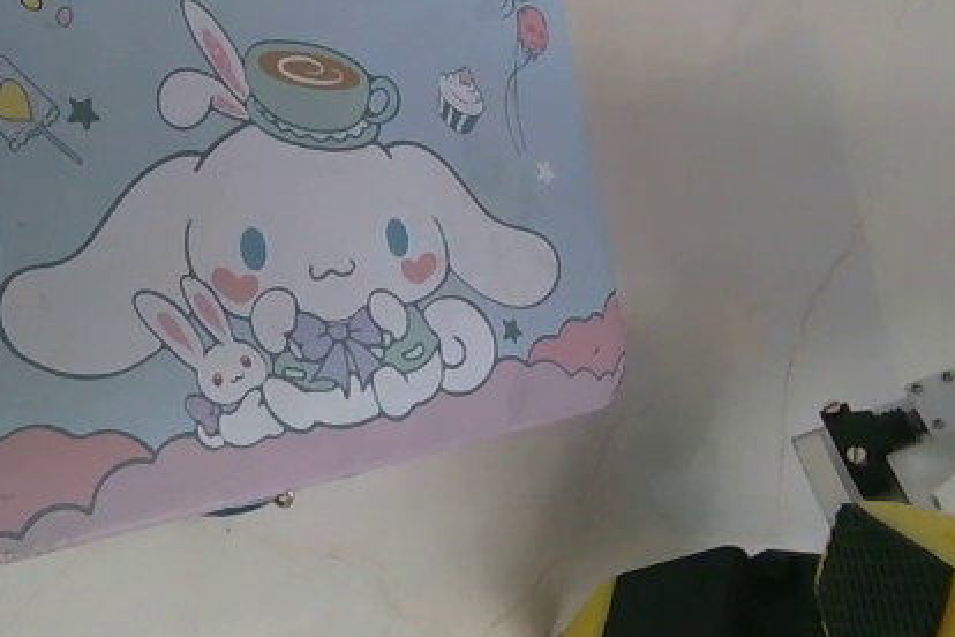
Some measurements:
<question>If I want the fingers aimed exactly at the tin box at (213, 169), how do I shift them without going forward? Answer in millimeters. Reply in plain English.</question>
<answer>Lining up the fingers on the tin box at (213, 169) means moving them 29 millimetres to the left and 4 millimetres up.</answer>
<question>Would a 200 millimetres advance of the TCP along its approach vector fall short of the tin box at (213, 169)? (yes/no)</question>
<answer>No.</answer>
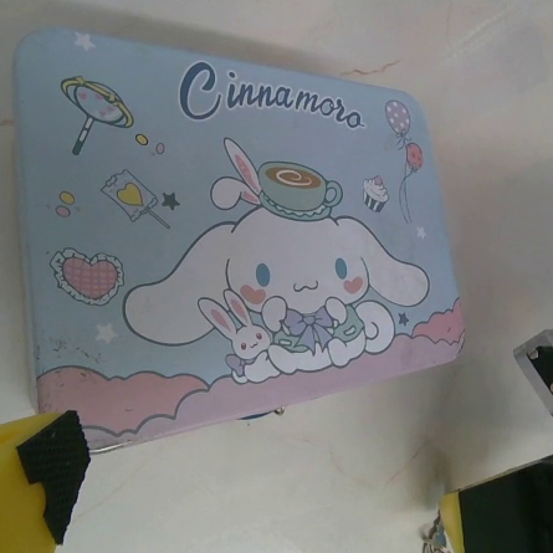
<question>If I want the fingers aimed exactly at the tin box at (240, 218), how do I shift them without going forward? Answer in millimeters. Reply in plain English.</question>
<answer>Lining up the fingers on the tin box at (240, 218) means moving them 29 millimetres to the left and 8 millimetres up.</answer>
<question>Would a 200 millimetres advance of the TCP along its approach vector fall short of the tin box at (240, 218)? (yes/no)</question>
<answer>No.</answer>
